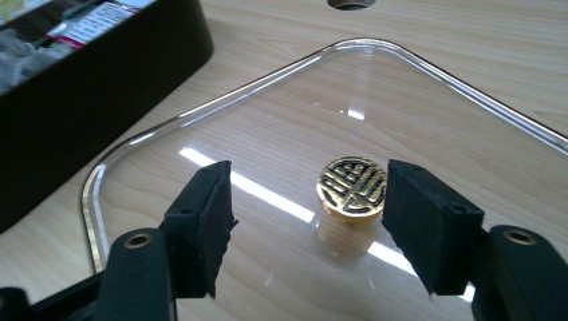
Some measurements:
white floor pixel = No white floor in view
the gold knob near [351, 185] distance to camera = 13.4 centimetres
